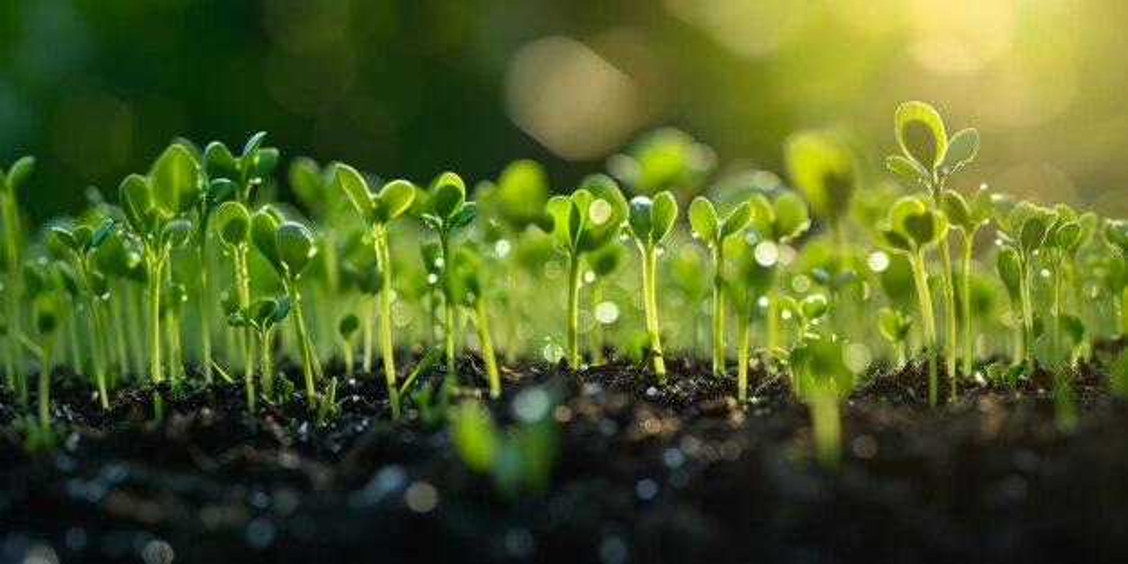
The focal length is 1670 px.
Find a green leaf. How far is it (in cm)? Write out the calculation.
Position in the image: (822, 173)
Edge pixels: (799, 134), (842, 215)
Size in pixels = sqrt((842 - 799)^2 + (215 - 134)^2) = 92 px
True size ≈ 2.1 cm
Depth = focal length * true size / size in pixels = 1670 * 2.1 / 92 = 38.1 cm
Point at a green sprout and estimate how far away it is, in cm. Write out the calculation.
Position in the image: (936, 173)
Edge pixels: (918, 101), (964, 375)
Size in pixels = sqrt((964 - 918)^2 + (375 - 101)^2) = 278 px
True size ≈ 5.5 cm
Depth = focal length * true size / size in pixels = 1670 * 5.5 / 278 = 33.0 cm
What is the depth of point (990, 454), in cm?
27.0
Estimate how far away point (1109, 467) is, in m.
0.259
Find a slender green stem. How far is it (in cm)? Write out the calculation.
Position in the image: (388, 318)
Edge pixels: (382, 224), (399, 417)
Size in pixels = sqrt((399 - 382)^2 + (417 - 224)^2) = 194 px
True size ≈ 3.9 cm
Depth = focal length * true size / size in pixels = 1670 * 3.9 / 194 = 33.6 cm
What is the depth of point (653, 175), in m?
0.438
